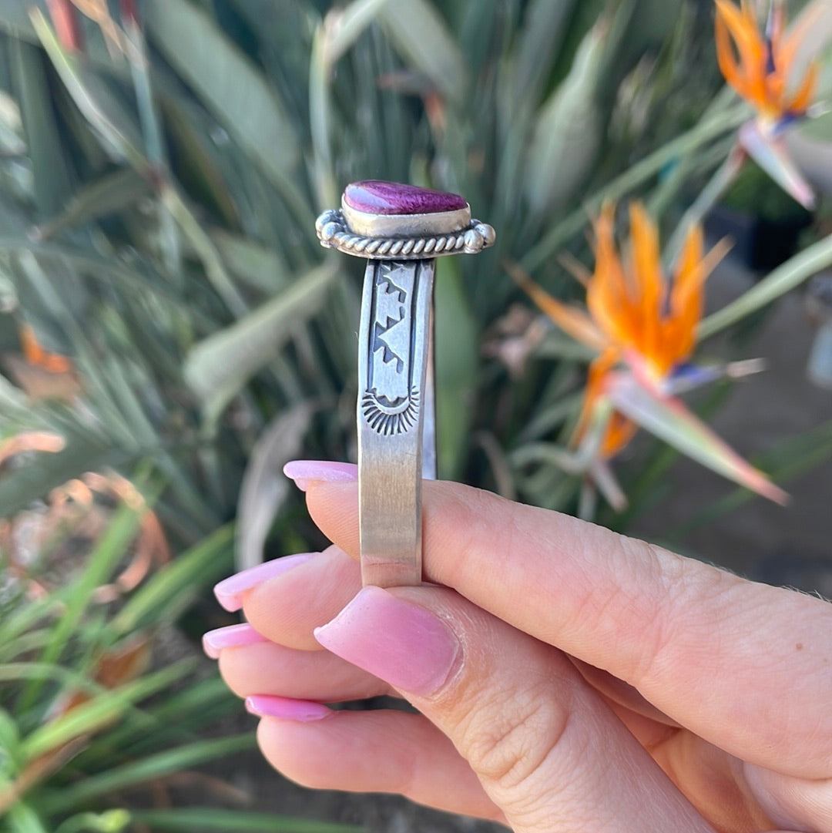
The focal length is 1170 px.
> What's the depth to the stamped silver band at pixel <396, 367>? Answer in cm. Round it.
15 cm
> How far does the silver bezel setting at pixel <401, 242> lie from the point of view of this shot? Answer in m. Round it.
0.15 m
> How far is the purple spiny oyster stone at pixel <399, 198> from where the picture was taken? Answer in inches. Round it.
6 in
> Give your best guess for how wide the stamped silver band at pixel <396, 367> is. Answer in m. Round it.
0.01 m
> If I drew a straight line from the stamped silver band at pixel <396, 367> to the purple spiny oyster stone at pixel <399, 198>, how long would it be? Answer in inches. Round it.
1 in
